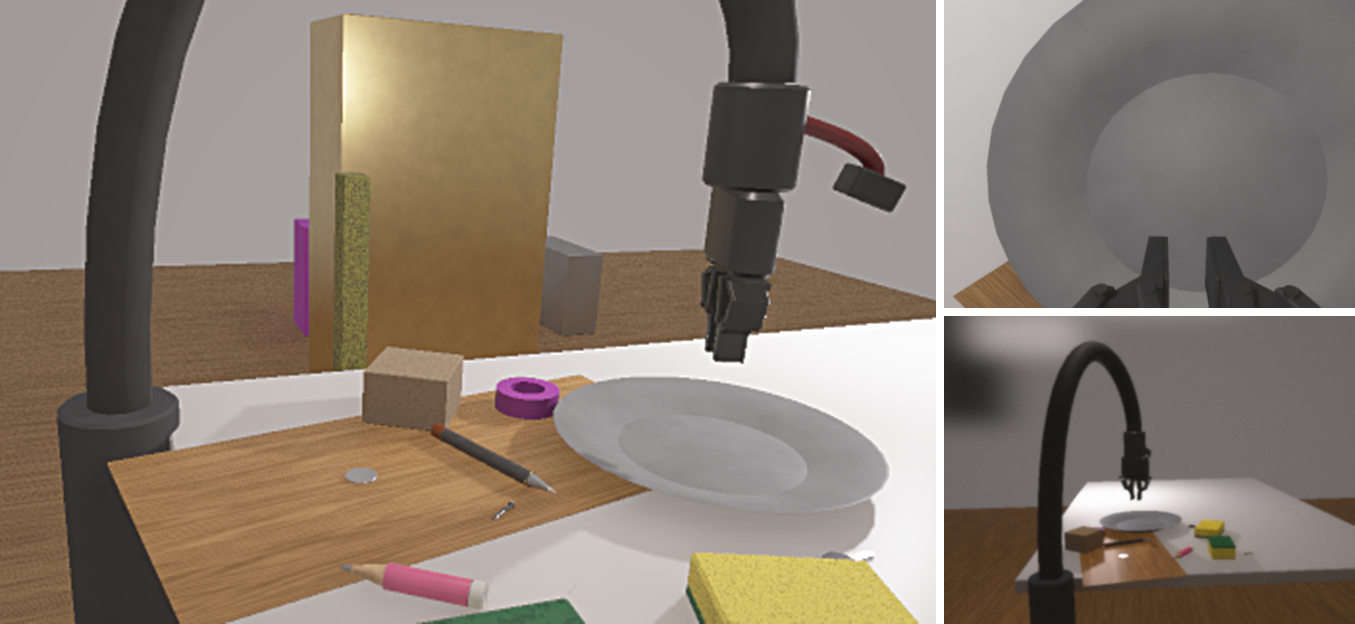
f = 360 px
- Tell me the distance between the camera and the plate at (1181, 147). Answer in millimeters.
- Roughly 213 millimetres from the viewpoint.
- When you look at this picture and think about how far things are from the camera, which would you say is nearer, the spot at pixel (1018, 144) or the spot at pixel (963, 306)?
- That would be the spot at pixel (1018, 144).
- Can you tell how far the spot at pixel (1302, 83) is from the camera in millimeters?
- About 195 millimetres.
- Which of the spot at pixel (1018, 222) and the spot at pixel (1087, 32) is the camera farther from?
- The spot at pixel (1018, 222) is the more distant one.
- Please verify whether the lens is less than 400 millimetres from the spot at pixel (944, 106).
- yes
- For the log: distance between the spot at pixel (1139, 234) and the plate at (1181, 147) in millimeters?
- Straight line: 65 millimetres.
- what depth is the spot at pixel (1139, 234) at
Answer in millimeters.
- Maybe 233 millimetres.
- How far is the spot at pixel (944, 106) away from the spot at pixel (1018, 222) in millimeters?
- The distance is about 83 millimetres.
